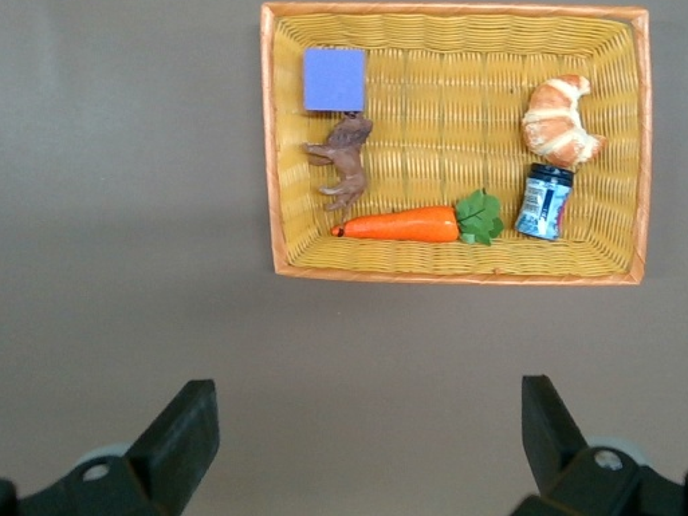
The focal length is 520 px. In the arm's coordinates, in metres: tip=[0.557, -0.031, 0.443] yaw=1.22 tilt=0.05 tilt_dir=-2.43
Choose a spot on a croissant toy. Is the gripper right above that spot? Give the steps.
Croissant toy: pixel (555, 134)
Where the gripper would land: (408, 215)
Error right in the picture ≈ 0.157 m
Error up in the picture ≈ 0.086 m
Picture right, in the arm's axes = (cos(yaw), sin(yaw)) = (cos(1.22), sin(1.22)) = (0.344, 0.939)
Picture up, in the arm's axes = (-sin(yaw), cos(yaw)) = (-0.939, 0.344)
Move = error right * picture right + error up * picture up = 0.157 * (0.344, 0.939) + 0.086 * (-0.939, 0.344) = (-0.027, 0.177) m
Goal = tip + move = (0.557, -0.031) + (-0.027, 0.177) = (0.530, 0.146) m
Distance to move = sqrt((-0.027)^2 + 0.177^2) = 0.179 m
Lined up (within 0.02 m)? 0.179 >= 0.02, so no
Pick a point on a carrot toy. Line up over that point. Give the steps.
Carrot toy: pixel (472, 221)
Where the gripper would land: (408, 215)
Error right in the picture ≈ 0.071 m
Error up in the picture ≈ -0.007 m
Picture right, in the arm's axes = (cos(yaw), sin(yaw)) = (cos(1.22), sin(1.22)) = (0.344, 0.939)
Picture up, in the arm's axes = (-sin(yaw), cos(yaw)) = (-0.939, 0.344)
Move = error right * picture right + error up * picture up = 0.071 * (0.344, 0.939) + (-0.007) * (-0.939, 0.344) = (0.031, 0.064) m
Goal = tip + move = (0.557, -0.031) + (0.031, 0.064) = (0.588, 0.033) m
Distance to move = sqrt(0.031^2 + 0.064^2) = 0.071 m
Lined up before moving (within 0.02 m)? 0.071 >= 0.02, so no
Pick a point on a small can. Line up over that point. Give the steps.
Small can: pixel (550, 184)
Where the gripper would land: (408, 215)
Error right in the picture ≈ 0.152 m
Error up in the picture ≈ 0.034 m
Picture right, in the arm's axes = (cos(yaw), sin(yaw)) = (cos(1.22), sin(1.22)) = (0.344, 0.939)
Picture up, in the arm's axes = (-sin(yaw), cos(yaw)) = (-0.939, 0.344)
Move = error right * picture right + error up * picture up = 0.152 * (0.344, 0.939) + 0.034 * (-0.939, 0.344) = (0.020, 0.154) m
Goal = tip + move = (0.557, -0.031) + (0.020, 0.154) = (0.577, 0.123) m
Distance to move = sqrt(0.020^2 + 0.154^2) = 0.155 m
Lined up before moving (within 0.02 m)? 0.155 >= 0.02, so no
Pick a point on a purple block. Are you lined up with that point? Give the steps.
Purple block: pixel (335, 73)
Where the gripper would land: (408, 215)
Error right in the picture ≈ -0.069 m
Error up in the picture ≈ 0.150 m
Picture right, in the arm's axes = (cos(yaw), sin(yaw)) = (cos(1.22), sin(1.22)) = (0.344, 0.939)
Picture up, in the arm's axes = (-sin(yaw), cos(yaw)) = (-0.939, 0.344)
Move = error right * picture right + error up * picture up = -0.069 * (0.344, 0.939) + 0.150 * (-0.939, 0.344) = (-0.165, -0.013) m
Goal = tip + move = (0.557, -0.031) + (-0.165, -0.013) = (0.392, -0.044) m
Distance to move = sqrt((-0.165)^2 + (-0.013)^2) = 0.166 m
Lined up (within 0.02 m)? 0.166 >= 0.02, so no
